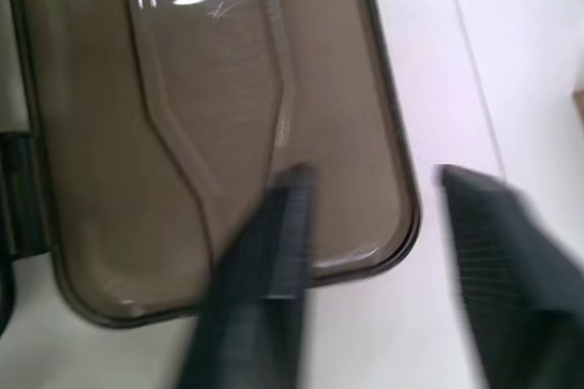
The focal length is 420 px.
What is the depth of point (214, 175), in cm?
13.3
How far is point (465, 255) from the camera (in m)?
0.080
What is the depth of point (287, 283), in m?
0.061
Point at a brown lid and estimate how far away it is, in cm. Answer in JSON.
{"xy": [207, 59], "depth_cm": 14.1}
